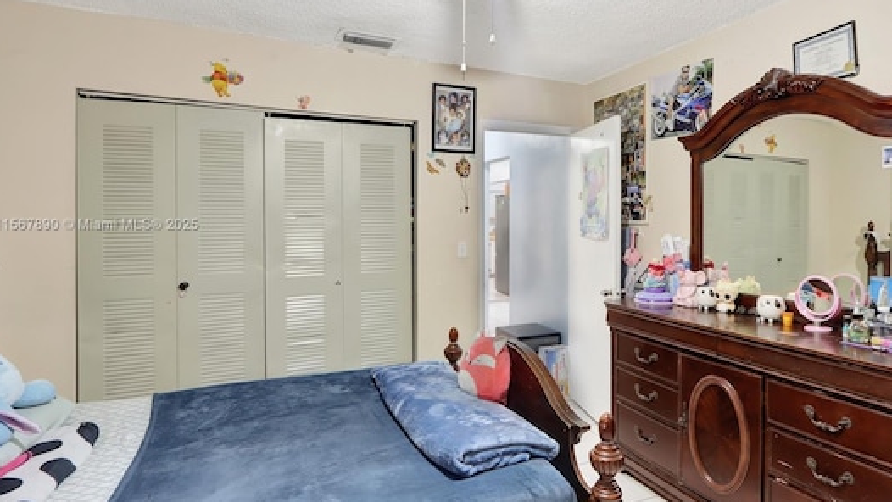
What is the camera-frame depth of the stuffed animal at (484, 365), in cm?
202.1
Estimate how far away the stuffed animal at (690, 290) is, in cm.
275.0
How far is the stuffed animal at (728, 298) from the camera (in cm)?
256.2
